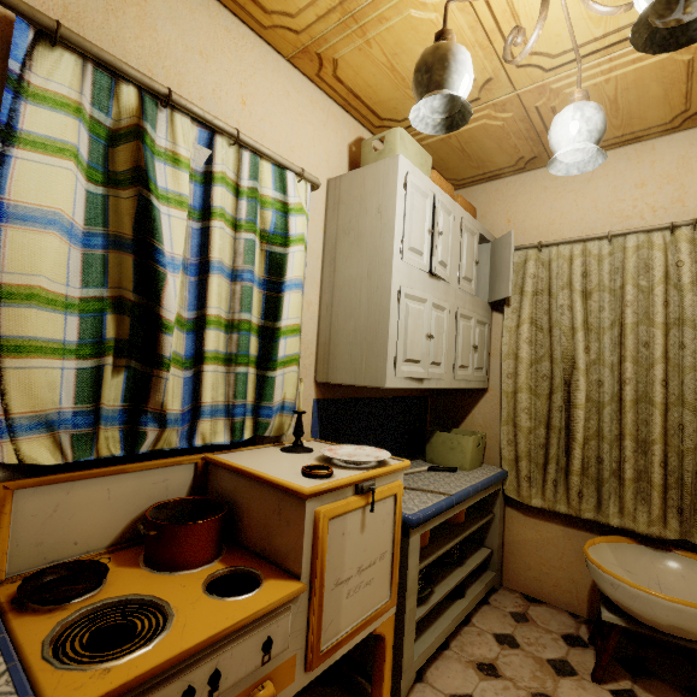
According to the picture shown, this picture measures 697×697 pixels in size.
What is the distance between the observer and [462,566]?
2305 millimetres

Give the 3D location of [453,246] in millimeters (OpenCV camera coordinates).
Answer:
(628, -609, 2298)

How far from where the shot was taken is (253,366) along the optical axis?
1732 millimetres

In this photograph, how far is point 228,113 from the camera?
1.68 m

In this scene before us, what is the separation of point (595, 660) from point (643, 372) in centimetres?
156

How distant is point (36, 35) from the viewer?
1.13 meters

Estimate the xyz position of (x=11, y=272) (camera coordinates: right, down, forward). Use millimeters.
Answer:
(-924, -207, 1084)

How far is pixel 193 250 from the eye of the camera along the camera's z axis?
1.54m

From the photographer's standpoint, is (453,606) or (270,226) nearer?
(270,226)

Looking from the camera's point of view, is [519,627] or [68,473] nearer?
[68,473]

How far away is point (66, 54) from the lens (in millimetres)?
1195

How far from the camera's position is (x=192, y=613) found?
998 mm

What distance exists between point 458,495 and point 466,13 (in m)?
2.18

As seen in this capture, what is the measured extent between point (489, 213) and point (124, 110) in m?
2.43

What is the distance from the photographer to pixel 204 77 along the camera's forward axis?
1.60 meters

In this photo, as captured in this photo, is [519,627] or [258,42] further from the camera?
[519,627]

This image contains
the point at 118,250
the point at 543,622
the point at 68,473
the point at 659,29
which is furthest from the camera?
the point at 543,622

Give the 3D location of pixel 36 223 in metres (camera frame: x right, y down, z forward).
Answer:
(-0.89, -0.36, 1.13)

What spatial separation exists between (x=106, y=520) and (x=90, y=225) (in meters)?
0.97

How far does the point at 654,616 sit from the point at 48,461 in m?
2.39

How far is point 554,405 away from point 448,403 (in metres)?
0.77

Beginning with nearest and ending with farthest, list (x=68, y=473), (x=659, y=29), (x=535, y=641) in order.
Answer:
(x=659, y=29), (x=68, y=473), (x=535, y=641)

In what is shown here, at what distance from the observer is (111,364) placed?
132 centimetres
